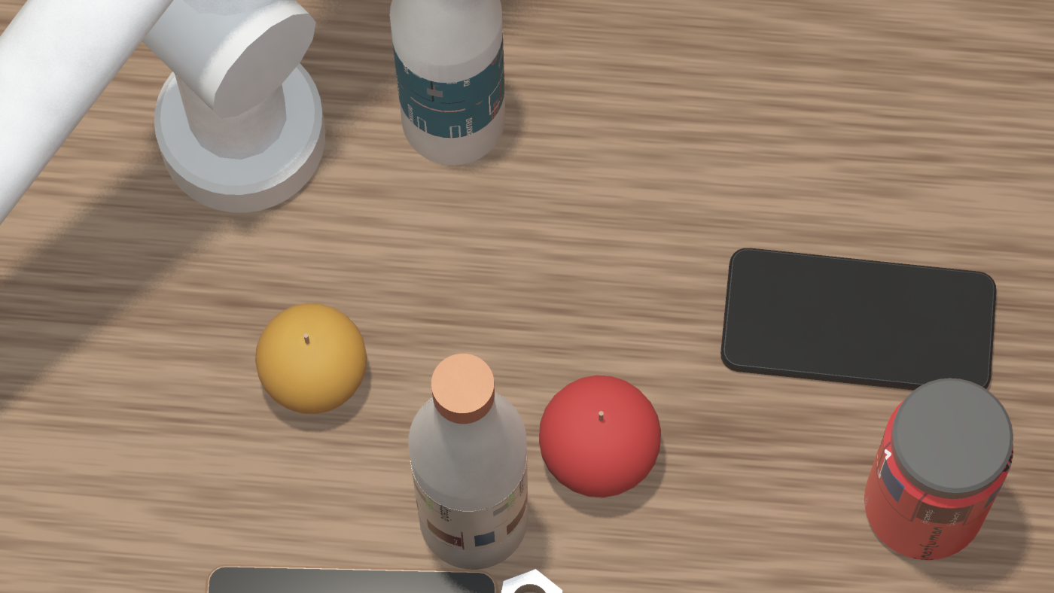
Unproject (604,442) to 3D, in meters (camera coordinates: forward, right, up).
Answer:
(1.596, 0.042, -0.078)

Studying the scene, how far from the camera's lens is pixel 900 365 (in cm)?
166.4

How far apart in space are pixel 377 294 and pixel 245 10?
22.3cm

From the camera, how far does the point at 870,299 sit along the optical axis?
167.8 cm

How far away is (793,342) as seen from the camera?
166.9 centimetres

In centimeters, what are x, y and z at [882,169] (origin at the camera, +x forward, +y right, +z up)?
(171.4, 20.4, 7.3)

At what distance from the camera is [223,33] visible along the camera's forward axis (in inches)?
60.26

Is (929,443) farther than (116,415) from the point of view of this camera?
No

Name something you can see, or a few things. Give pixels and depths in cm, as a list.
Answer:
- bottle [469,466]: 148.4 cm
- phone [857,320]: 167.4 cm

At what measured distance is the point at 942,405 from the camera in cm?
153.0

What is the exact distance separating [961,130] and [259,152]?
1.321 feet

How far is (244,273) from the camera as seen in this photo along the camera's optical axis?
169.4cm

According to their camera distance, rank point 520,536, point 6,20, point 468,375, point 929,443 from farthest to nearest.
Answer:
point 6,20 → point 520,536 → point 929,443 → point 468,375

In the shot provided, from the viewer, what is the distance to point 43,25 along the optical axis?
4.739 feet

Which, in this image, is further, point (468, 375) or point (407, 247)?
point (407, 247)

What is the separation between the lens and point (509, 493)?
1.53 meters

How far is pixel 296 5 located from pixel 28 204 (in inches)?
9.76

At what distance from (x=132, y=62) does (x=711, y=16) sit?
33.8cm
